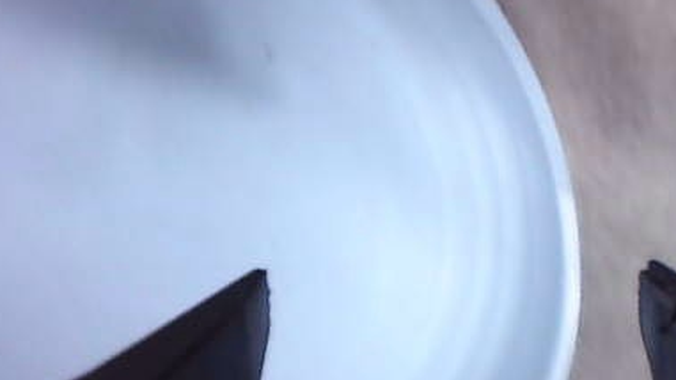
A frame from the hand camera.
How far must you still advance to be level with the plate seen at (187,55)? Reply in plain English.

Counting only the direction the gripper points, the plate seen at (187,55) is ahead of the jaw tips by 7.7 centimetres.

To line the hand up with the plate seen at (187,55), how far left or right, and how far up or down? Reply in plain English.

In the wrist camera view, aligning the jaws with the plate seen at (187,55) takes a move of 6.3 centimetres left and 2.1 centimetres up.

